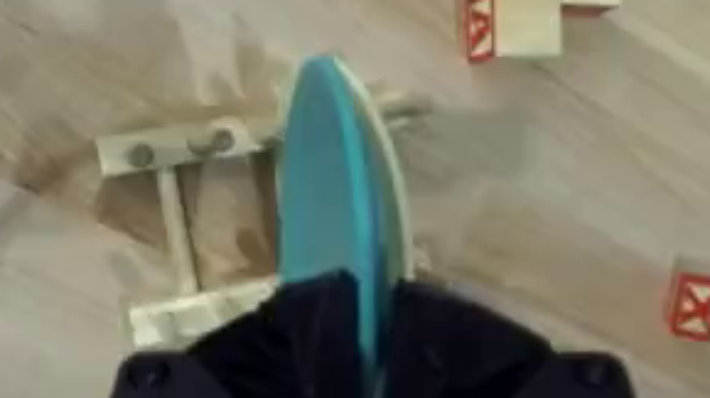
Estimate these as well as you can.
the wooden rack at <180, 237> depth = 14.1 inches.
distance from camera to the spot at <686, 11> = 17.0 inches.
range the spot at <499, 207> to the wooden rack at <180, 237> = 5.7 inches.
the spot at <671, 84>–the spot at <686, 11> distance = 1.4 inches.
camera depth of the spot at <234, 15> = 14.7 inches.
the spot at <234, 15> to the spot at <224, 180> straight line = 2.7 inches.
